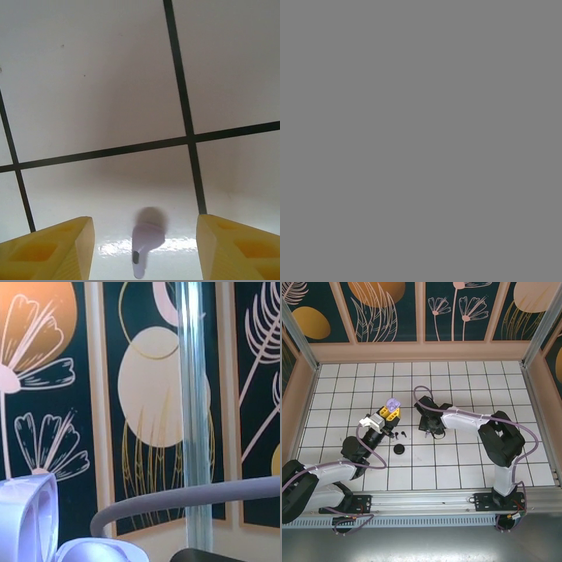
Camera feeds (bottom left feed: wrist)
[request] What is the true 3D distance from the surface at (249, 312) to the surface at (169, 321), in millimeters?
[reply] 162 mm
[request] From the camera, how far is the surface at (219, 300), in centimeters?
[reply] 90 cm
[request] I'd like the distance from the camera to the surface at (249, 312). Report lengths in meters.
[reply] 0.86 m
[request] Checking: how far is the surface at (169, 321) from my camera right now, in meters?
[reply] 0.91 m
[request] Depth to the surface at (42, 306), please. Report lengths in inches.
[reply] 27 in
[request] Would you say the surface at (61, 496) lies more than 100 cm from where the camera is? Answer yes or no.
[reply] no
